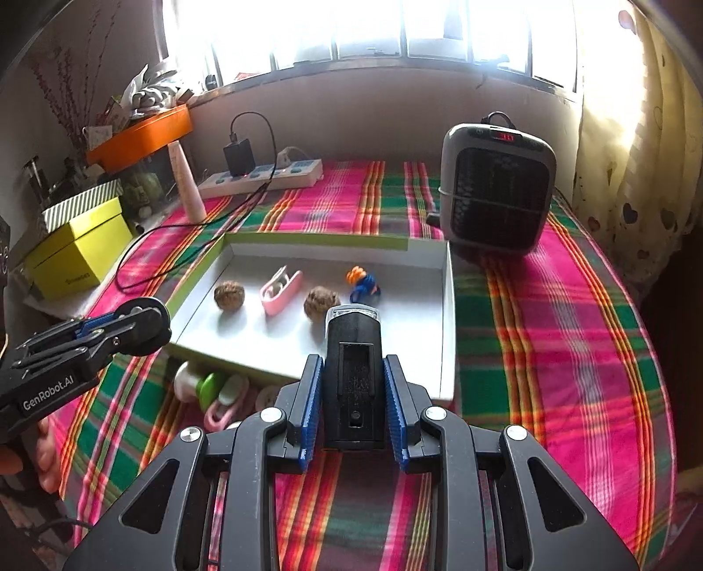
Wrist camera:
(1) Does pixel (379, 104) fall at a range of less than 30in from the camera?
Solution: Yes.
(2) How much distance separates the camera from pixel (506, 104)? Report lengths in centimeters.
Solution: 38.5cm.
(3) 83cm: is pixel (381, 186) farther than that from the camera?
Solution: No.
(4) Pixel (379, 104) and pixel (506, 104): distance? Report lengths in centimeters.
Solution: 27.1cm.
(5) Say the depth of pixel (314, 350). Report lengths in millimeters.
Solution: 206mm.
